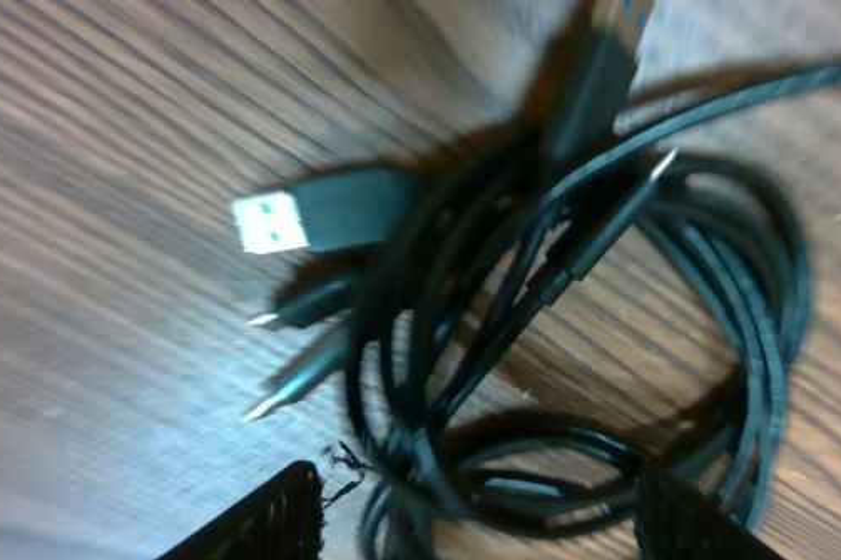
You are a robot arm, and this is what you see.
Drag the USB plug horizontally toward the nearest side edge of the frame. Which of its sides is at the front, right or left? left
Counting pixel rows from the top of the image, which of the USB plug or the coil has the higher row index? the coil
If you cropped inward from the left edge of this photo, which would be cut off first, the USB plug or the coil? the USB plug
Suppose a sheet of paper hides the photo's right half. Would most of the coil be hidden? yes
